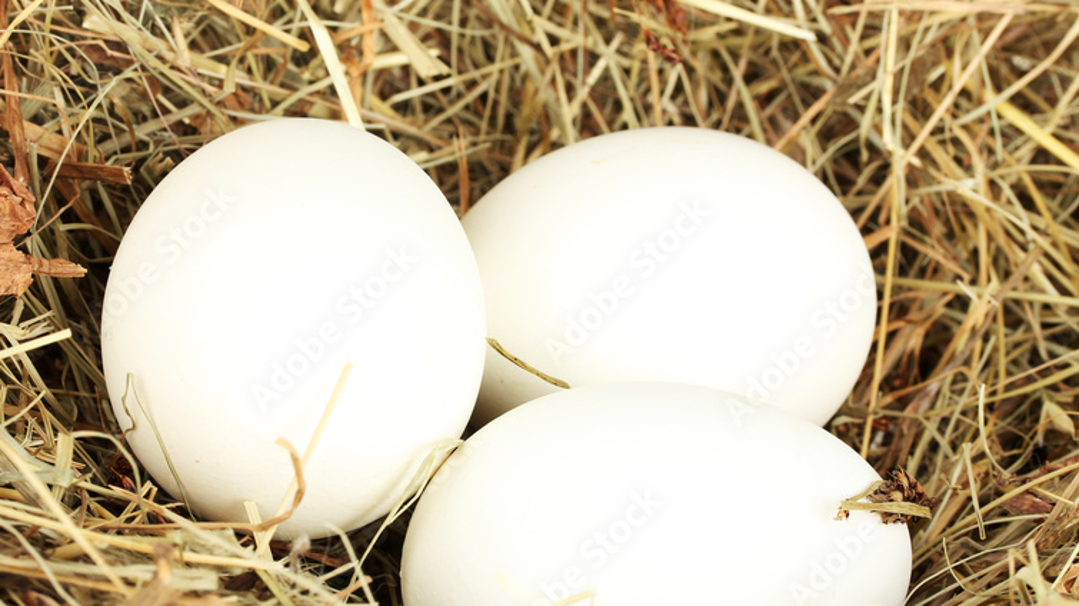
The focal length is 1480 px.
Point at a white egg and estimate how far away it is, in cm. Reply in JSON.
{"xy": [655, 538], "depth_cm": 16.4}
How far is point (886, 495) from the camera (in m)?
0.171
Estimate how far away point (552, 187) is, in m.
0.197
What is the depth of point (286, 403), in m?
0.166
